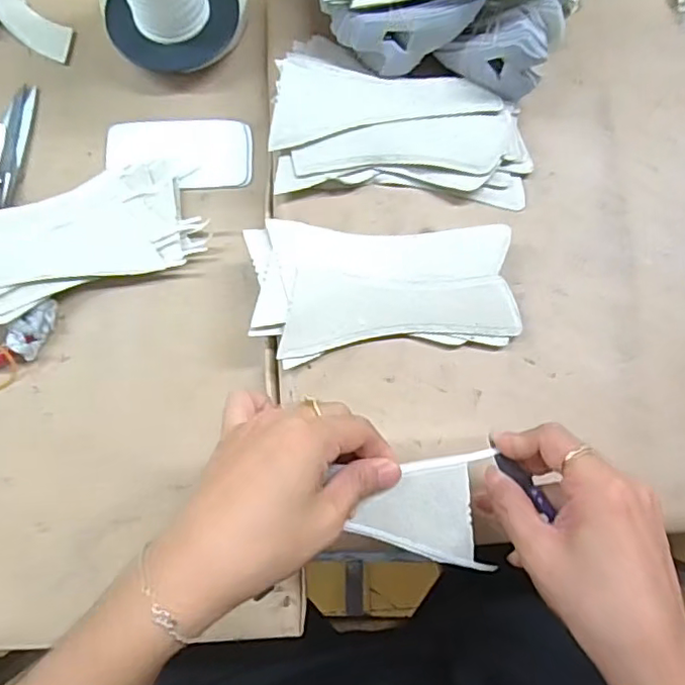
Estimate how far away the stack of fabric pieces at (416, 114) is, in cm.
41.1
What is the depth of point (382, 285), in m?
0.390
